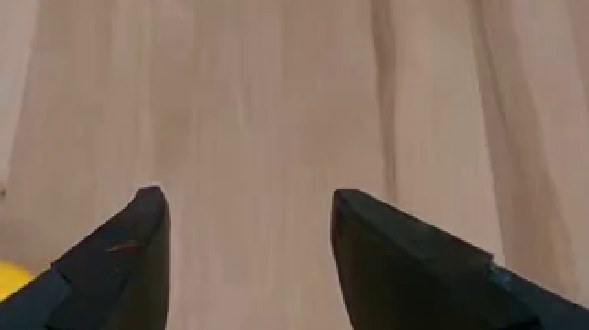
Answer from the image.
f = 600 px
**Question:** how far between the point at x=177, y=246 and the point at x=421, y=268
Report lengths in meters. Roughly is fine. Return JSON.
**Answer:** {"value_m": 0.21}

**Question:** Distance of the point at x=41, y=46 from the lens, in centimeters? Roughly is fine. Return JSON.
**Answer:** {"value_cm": 31}

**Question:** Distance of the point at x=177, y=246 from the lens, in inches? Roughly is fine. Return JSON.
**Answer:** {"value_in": 11}

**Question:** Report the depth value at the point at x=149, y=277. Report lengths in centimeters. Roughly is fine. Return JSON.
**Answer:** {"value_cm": 8}

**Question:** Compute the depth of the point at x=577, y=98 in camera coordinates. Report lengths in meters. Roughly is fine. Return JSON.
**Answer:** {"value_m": 0.30}

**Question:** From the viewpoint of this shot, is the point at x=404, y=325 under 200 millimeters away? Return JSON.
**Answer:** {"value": true}

